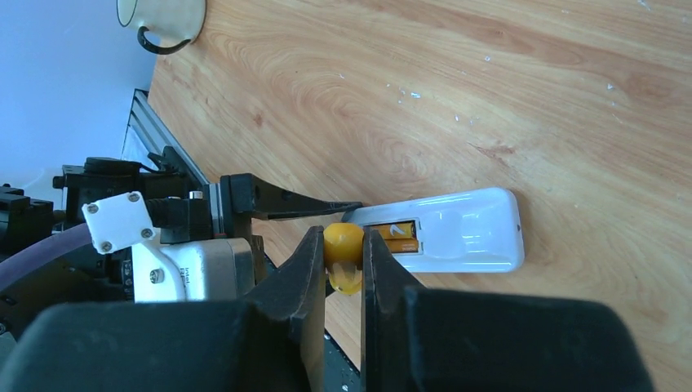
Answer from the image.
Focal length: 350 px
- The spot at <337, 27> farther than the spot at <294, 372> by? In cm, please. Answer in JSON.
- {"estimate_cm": 24.6}
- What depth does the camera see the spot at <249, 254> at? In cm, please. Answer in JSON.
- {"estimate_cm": 14.1}
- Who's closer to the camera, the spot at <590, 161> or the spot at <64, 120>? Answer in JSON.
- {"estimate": "spot at <590, 161>"}
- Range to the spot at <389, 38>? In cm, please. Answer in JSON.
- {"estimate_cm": 27.1}
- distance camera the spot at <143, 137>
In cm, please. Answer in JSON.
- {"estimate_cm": 63.3}
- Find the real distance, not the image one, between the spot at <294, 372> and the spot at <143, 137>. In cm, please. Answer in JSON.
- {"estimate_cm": 68.5}
